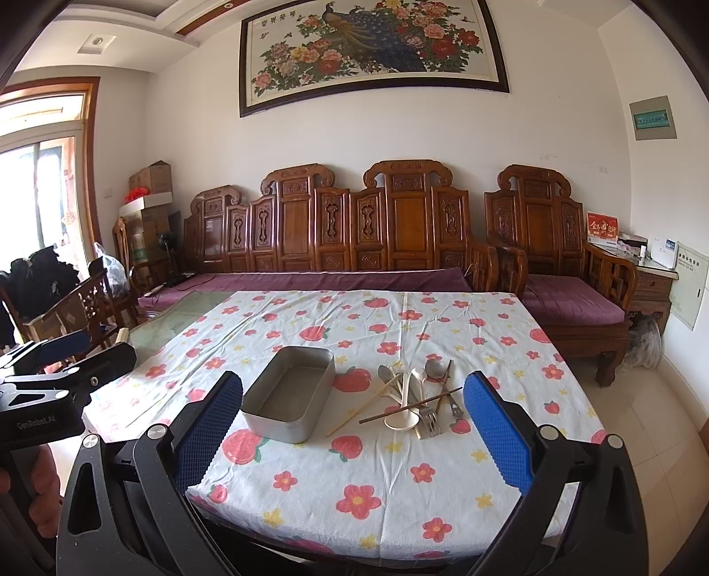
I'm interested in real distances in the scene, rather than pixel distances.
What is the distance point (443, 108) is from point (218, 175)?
5.374ft

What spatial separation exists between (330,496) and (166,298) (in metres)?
1.569

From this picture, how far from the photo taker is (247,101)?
1.459 m

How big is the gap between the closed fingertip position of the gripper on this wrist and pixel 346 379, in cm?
42.6

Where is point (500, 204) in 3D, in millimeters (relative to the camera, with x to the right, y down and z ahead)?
(852, -544, 1347)

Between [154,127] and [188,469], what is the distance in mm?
2960

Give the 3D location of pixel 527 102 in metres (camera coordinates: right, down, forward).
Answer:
(1.080, -1.219, 1.091)

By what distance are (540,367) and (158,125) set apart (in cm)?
307.7

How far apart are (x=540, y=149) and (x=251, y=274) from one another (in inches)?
80.17

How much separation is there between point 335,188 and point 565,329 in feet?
4.784

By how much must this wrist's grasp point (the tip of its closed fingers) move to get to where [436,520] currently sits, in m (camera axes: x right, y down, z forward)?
(0.103, 0.240, 0.115)

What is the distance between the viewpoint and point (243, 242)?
1.766m

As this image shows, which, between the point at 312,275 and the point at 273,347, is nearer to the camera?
the point at 273,347

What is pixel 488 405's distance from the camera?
92 millimetres

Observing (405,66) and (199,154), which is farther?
(199,154)

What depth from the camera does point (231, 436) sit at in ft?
1.300

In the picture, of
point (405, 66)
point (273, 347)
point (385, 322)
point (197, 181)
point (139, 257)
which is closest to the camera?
point (273, 347)

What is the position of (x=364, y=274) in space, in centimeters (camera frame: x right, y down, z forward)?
(6.0, -13.1, 148.3)

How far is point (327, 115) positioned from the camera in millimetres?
1437

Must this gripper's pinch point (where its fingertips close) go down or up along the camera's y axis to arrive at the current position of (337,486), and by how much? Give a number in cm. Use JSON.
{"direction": "down", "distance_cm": 22.1}

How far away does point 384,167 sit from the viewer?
1.453 meters

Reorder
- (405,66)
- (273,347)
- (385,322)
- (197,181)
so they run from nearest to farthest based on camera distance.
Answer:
1. (273,347)
2. (385,322)
3. (405,66)
4. (197,181)

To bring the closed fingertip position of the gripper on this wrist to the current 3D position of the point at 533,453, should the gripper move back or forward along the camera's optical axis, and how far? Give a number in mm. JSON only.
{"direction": "back", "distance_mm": 69}

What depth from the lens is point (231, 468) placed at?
332 mm

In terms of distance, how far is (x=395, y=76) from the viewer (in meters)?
1.229

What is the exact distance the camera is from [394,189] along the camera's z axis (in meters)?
1.480

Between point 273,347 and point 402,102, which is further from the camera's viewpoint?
point 402,102
